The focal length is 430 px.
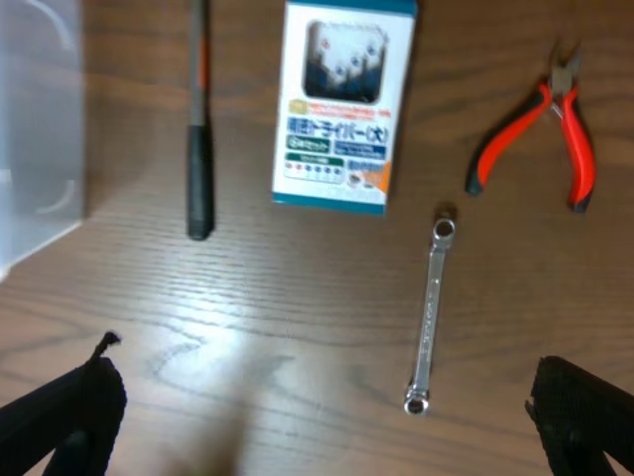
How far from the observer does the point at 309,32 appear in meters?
0.258

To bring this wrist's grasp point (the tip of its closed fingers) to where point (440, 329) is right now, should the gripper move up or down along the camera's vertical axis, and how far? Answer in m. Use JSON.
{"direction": "down", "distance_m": 0.036}

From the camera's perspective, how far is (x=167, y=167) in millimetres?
309

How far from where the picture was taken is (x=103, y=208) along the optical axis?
0.321 m

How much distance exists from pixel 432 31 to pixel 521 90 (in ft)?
0.229

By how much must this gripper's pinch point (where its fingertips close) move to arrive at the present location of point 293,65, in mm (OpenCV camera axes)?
(-15, -141, 168)

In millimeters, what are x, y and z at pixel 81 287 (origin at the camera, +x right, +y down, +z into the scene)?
(-187, 39, 342)

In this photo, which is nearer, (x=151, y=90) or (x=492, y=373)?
(x=151, y=90)

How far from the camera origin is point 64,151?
31.1 centimetres

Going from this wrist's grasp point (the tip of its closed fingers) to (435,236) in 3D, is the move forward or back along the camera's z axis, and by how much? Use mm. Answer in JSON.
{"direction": "forward", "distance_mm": 207}

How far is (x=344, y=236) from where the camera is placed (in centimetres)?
31.4

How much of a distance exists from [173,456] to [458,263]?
0.300m

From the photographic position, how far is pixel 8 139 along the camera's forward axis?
0.723 ft

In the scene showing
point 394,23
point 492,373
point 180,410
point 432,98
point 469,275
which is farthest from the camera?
point 180,410

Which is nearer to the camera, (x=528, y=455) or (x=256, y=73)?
(x=256, y=73)

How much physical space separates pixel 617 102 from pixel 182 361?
37.0 cm

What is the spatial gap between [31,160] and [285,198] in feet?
0.527

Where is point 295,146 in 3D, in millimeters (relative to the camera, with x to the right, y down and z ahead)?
(-14, -59, 277)

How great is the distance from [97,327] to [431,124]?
0.303 meters

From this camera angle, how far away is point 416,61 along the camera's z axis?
277 mm

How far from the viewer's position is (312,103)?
268mm

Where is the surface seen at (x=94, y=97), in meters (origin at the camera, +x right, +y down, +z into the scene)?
(-0.155, -0.098, 0.299)

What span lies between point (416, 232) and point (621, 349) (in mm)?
186

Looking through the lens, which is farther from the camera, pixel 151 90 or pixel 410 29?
pixel 151 90

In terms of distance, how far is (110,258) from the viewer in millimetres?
333

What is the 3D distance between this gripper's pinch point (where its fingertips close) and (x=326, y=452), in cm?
31.4

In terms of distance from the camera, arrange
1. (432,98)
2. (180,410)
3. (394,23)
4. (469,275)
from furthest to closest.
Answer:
1. (180,410)
2. (469,275)
3. (432,98)
4. (394,23)
